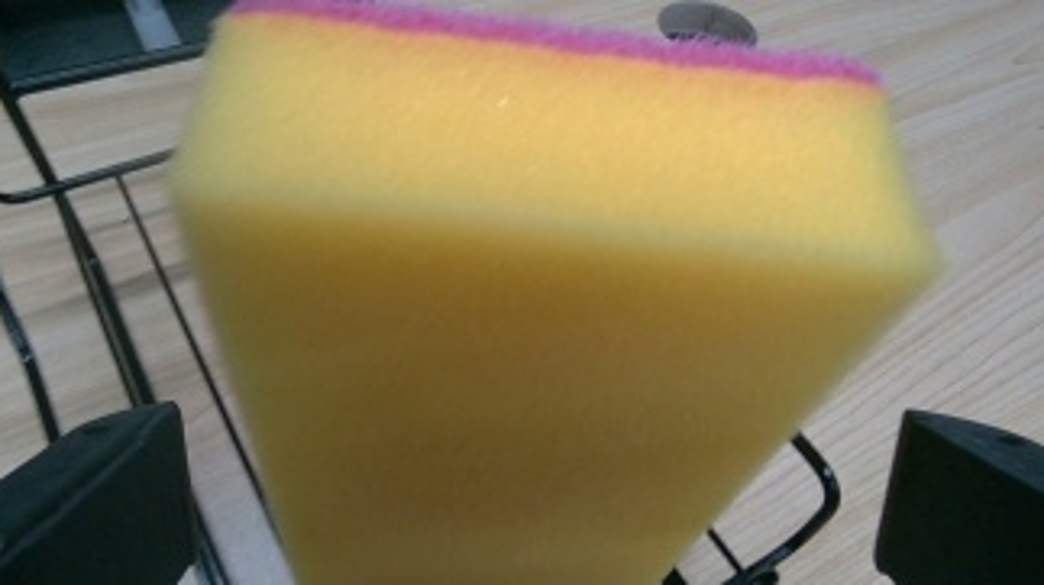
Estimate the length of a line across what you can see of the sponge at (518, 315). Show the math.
True span ~ 6.5 cm
Endpoints: (205, 290), (869, 343)
Apparent span = sqrt((869 - 205)**2 + (343 - 290)**2) = 666 px
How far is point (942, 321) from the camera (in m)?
0.251
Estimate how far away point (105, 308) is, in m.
0.221
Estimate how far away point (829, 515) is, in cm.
15.0
